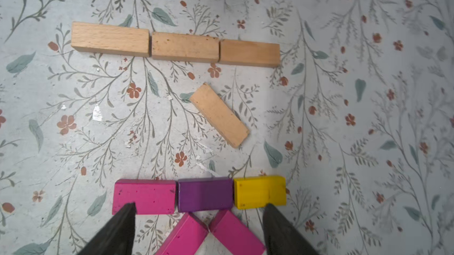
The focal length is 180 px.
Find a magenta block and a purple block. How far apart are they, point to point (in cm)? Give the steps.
Magenta block: at (152, 194), depth ≈ 18.3 cm
Purple block: at (204, 194), depth ≈ 19.2 cm
Offset across the image ≈ 5.3 cm
Depth offset = 19.2 − 18.3 = 0.9 cm
Straight-line distance = √(offset across the image² + depth offset²) = √(5.3² + 0.9²) = 5.4 cm
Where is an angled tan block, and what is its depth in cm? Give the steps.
Pixel: (206, 99)
Opposite edges: (196, 90), (242, 141)
Span in pixels = √((242 − 196)² + (141 − 90)²) = 69 px
True span ≈ 7.5 cm
Distance from the camera = focal length × true span ÷ span in pixels = 180 × 7.5 ÷ 69 = 19.6 cm
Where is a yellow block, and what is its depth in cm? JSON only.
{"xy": [259, 190], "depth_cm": 20.3}
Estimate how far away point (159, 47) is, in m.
0.196
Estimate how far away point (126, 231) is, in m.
0.079
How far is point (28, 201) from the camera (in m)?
0.176
